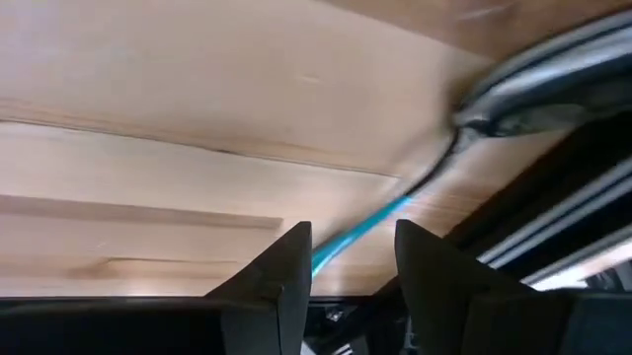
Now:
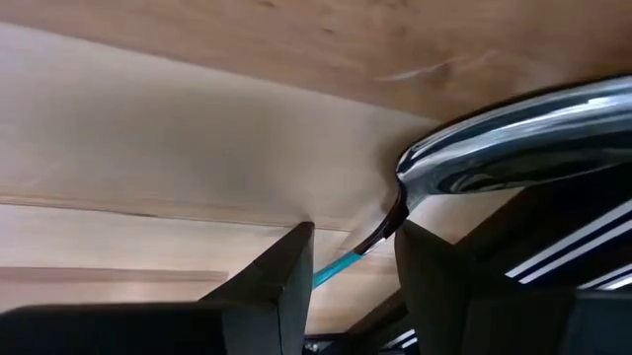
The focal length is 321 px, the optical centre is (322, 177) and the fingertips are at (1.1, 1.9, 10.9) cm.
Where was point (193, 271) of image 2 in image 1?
[251, 217]
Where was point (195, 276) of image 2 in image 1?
[252, 222]
